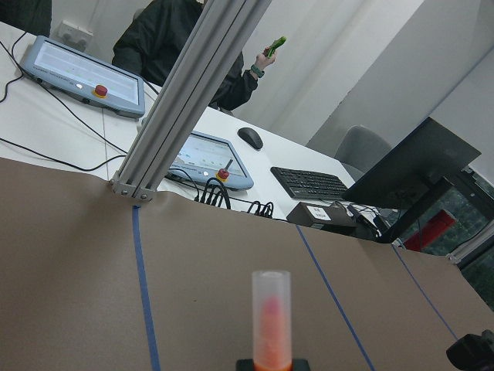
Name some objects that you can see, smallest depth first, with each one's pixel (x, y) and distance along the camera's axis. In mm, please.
1. red cylinder: [101, 91]; 908 mm
2. red cylinder: [222, 175]; 938 mm
3. black computer monitor: [430, 153]; 1048 mm
4. black box: [333, 217]; 1089 mm
5. black keyboard: [299, 184]; 1261 mm
6. red cylinder: [443, 220]; 1282 mm
7. black computer mouse: [249, 135]; 1317 mm
8. white power socket: [76, 36]; 2153 mm
9. gray chair: [361, 148]; 2223 mm

